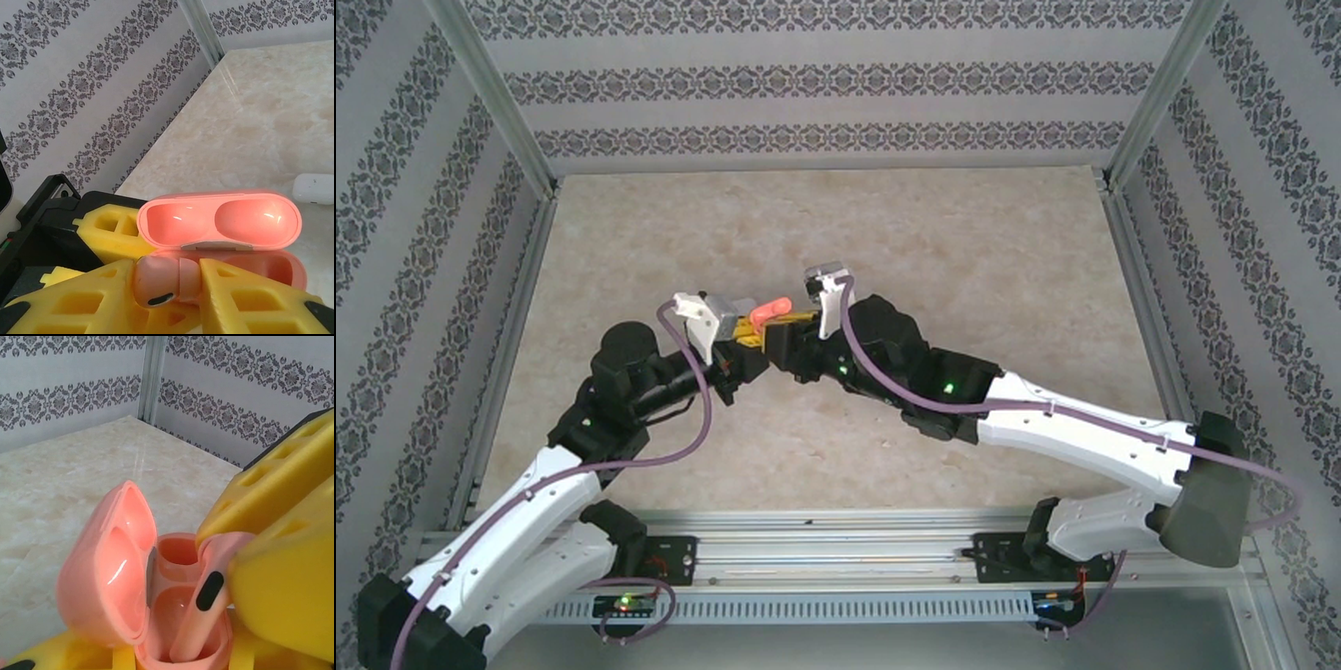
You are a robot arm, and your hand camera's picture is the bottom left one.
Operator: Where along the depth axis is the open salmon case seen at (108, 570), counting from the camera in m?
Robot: 0.068 metres
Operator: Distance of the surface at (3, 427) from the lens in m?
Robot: 0.645 metres
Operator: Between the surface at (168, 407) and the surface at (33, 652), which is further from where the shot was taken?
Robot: The surface at (168, 407)
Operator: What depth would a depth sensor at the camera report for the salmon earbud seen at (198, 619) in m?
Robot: 0.065 metres
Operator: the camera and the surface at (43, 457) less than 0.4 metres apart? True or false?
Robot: False
